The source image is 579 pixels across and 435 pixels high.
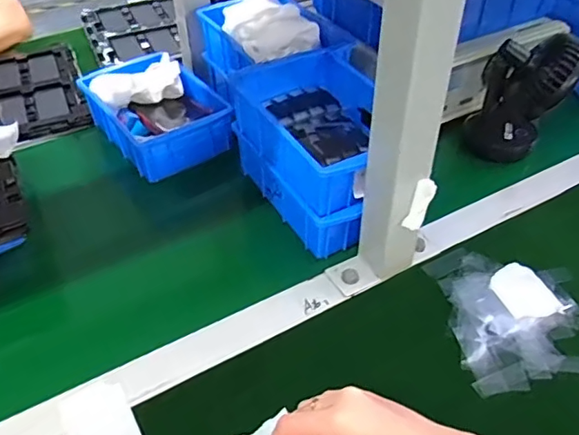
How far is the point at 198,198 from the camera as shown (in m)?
0.789

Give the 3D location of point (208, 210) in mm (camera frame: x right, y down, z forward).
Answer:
(-118, -10, 792)

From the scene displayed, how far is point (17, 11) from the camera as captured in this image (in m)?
1.011

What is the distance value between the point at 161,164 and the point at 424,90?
14.33 inches

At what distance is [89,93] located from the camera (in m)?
0.728

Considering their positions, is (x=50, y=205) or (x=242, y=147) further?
(x=50, y=205)

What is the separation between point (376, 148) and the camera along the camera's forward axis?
0.474 meters

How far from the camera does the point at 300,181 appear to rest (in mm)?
545

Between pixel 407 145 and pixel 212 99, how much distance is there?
363mm

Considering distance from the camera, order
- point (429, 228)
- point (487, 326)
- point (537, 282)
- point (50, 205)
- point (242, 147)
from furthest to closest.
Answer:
1. point (429, 228)
2. point (50, 205)
3. point (242, 147)
4. point (537, 282)
5. point (487, 326)

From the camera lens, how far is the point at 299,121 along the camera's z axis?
61.7cm

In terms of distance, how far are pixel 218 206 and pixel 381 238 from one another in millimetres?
326

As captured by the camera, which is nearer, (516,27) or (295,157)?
(295,157)

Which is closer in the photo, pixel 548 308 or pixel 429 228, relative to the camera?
pixel 548 308

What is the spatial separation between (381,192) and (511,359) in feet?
0.623

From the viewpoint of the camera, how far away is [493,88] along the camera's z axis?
70.2 cm

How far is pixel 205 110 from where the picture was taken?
74.6cm

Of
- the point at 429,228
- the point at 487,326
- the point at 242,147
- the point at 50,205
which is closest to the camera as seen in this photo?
the point at 487,326

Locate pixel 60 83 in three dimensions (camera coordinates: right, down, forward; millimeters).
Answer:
(-361, -210, 865)

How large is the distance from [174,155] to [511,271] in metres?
0.414

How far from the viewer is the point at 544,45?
66.0 centimetres

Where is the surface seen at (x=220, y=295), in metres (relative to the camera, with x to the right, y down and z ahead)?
(-0.104, 0.117, 0.819)

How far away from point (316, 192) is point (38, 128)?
47.2 centimetres
